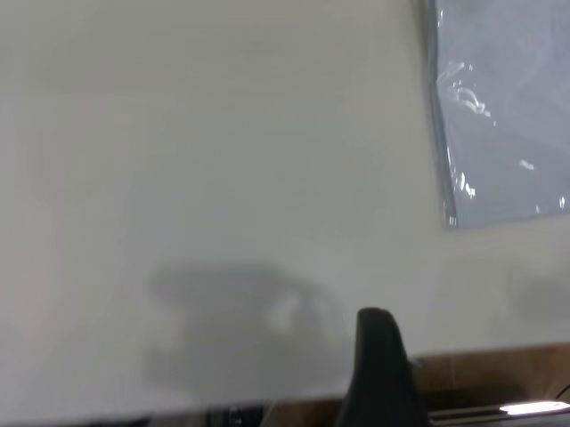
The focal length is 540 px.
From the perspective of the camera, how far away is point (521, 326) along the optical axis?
44.4cm

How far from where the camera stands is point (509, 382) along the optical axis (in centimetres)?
121.5

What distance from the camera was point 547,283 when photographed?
44.9cm

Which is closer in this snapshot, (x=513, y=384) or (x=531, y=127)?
(x=531, y=127)

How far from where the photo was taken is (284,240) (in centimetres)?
43.6

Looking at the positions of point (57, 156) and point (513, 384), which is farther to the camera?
point (513, 384)

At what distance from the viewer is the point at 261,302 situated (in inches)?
16.92

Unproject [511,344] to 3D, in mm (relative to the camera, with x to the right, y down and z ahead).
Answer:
(177, 100, 442)

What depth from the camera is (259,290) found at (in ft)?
1.413

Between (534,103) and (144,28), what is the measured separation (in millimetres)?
328

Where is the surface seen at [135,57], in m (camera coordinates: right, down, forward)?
(-0.125, -0.132, 0.443)

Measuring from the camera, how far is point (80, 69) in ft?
1.441

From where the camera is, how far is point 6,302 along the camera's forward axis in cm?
41.6

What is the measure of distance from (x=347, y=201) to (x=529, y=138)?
0.162 meters

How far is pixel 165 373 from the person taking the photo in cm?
41.9

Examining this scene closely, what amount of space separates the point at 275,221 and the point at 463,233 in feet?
0.505

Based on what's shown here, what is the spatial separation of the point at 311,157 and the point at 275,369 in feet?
0.562

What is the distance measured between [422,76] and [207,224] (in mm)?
217

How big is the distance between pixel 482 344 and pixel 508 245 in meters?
0.083

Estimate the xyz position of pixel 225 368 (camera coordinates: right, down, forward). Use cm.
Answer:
(-5.0, 11.5, 42.2)
